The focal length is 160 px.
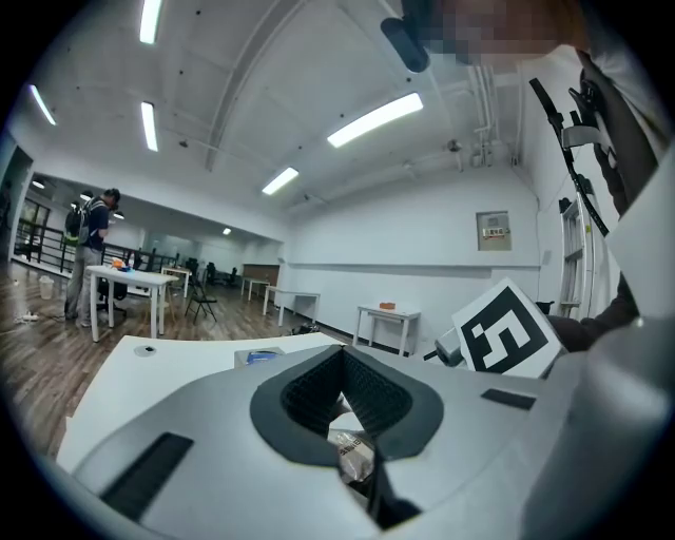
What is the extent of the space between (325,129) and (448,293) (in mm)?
3146

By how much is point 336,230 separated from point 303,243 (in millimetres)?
1262

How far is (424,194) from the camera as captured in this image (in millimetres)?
2332

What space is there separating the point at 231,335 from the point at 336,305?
2057 millimetres

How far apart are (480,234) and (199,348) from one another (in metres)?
2.792

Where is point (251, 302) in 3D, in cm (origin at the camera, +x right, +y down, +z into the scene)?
(-288.4, 112.1, 473.2)

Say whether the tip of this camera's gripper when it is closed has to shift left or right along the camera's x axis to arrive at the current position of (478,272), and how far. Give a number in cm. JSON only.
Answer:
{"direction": "right", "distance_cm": 187.5}

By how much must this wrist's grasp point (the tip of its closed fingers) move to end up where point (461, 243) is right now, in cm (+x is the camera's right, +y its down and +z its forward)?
(168.2, -39.8, 180.1)

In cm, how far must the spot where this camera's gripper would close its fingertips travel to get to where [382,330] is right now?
278.8

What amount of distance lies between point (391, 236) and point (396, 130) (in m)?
1.691

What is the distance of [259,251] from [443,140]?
20.345 feet

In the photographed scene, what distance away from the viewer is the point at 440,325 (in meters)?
2.026

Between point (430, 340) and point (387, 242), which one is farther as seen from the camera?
point (387, 242)

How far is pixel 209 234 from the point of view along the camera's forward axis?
15.509 feet

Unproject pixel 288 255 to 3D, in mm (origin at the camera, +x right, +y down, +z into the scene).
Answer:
(-1593, -367, 4749)

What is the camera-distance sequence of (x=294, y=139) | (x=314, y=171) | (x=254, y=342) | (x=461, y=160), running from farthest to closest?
(x=314, y=171) → (x=294, y=139) → (x=461, y=160) → (x=254, y=342)

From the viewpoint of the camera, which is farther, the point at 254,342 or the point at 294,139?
the point at 294,139

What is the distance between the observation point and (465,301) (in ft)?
6.081

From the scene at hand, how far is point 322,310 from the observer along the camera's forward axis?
3.600 m

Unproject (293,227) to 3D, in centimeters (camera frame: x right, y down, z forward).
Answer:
(-146.7, -127.3, 482.3)

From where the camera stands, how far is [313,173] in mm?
3114

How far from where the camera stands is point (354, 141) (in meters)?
2.210

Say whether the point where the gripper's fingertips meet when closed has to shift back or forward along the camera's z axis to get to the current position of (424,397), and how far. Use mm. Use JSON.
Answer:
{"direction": "back", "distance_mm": 60}

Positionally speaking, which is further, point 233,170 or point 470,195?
point 233,170

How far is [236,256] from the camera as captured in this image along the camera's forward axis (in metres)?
5.419

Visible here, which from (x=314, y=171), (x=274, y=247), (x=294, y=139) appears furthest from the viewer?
(x=274, y=247)

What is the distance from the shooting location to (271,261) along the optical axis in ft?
17.988
